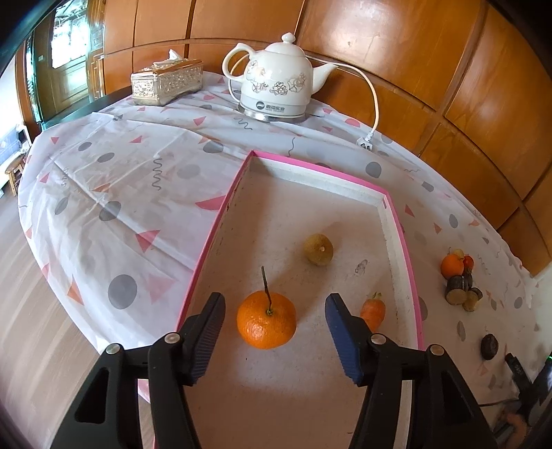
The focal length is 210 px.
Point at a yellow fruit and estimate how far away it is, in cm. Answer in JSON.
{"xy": [317, 247], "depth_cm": 17.9}
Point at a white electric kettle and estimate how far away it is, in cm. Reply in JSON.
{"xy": [278, 80], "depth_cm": 30.7}
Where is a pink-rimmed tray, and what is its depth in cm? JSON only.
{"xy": [290, 395], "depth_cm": 12.3}
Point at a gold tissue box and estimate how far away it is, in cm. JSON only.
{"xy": [159, 83], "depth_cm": 32.6}
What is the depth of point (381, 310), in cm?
15.6
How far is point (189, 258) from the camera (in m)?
0.173
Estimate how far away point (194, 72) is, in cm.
38.6
